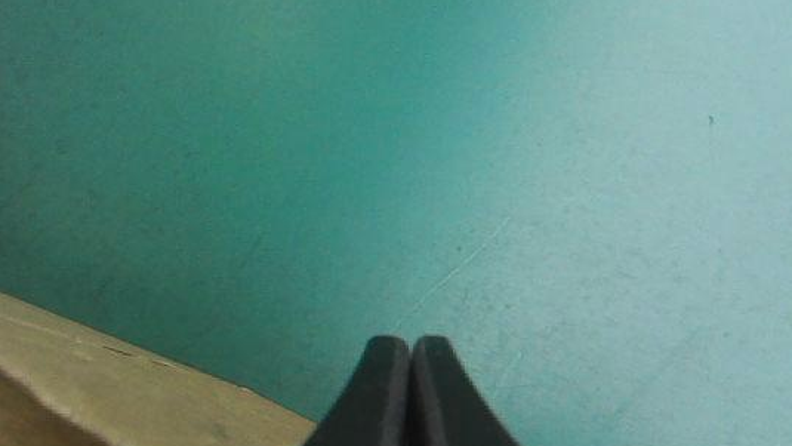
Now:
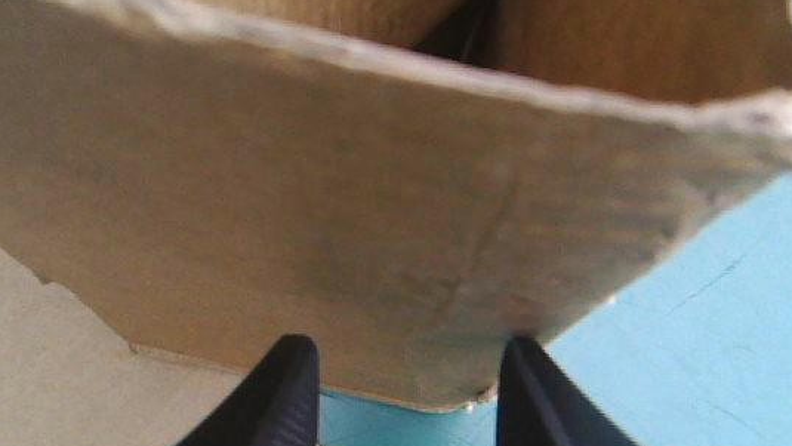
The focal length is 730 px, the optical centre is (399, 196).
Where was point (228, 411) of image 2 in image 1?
on the gripper
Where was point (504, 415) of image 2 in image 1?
on the gripper
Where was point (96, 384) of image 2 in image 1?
out of view
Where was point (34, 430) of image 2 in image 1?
out of view
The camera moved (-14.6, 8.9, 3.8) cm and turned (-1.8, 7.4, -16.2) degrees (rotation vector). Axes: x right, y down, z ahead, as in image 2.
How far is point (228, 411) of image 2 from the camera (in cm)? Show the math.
In image 1: it moves with the camera, so can't triangulate
Estimated depth ~ 9.2 cm
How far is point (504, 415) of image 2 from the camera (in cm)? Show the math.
In image 1: it moves with the camera, so can't triangulate
Estimated depth ~ 11.1 cm
